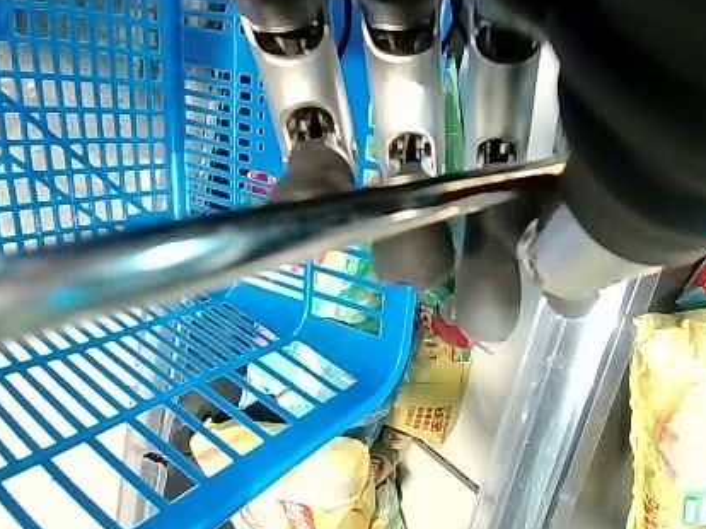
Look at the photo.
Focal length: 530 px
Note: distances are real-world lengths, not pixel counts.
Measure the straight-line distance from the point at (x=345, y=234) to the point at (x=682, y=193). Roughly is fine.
4 centimetres.
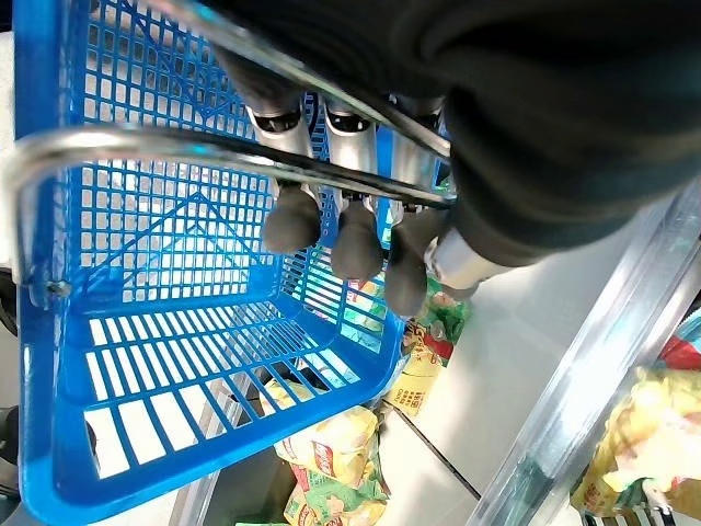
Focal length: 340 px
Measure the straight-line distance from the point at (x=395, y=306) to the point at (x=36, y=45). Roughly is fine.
20 centimetres.
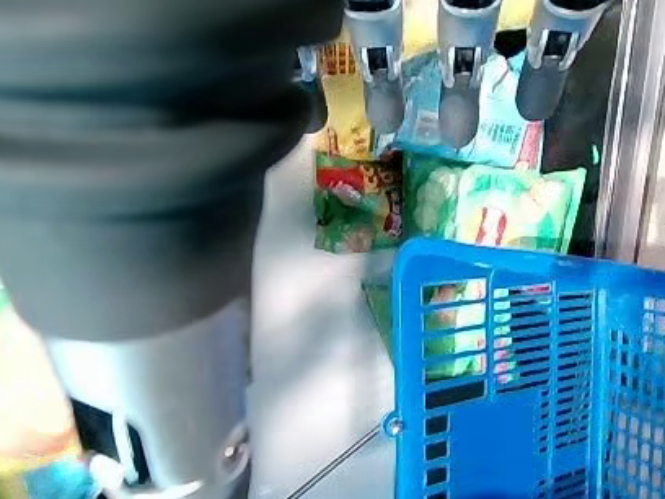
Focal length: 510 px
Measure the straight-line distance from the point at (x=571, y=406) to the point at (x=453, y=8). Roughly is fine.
41 centimetres.
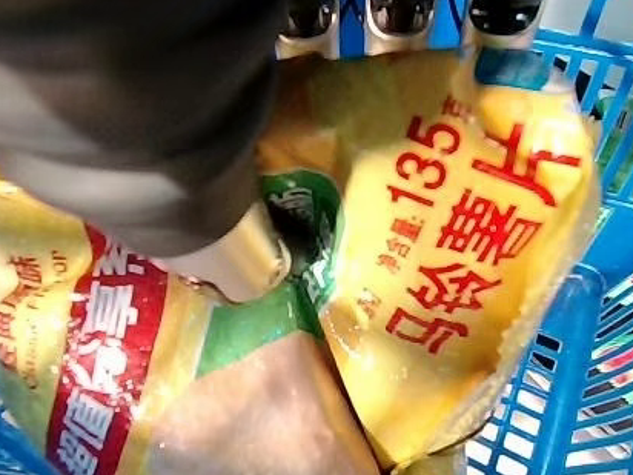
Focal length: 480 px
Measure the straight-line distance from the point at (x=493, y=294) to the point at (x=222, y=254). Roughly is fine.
4 centimetres.
